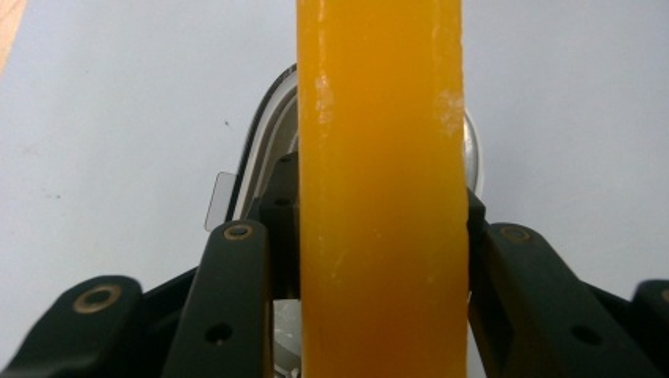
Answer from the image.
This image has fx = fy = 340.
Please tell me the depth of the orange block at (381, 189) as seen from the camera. 70 millimetres
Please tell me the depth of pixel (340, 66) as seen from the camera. 69 millimetres
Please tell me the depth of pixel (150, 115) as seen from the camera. 186 millimetres
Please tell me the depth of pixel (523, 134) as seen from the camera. 172 millimetres
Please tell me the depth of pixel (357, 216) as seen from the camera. 70 millimetres
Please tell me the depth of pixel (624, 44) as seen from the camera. 172 millimetres
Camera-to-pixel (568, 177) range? 170 millimetres
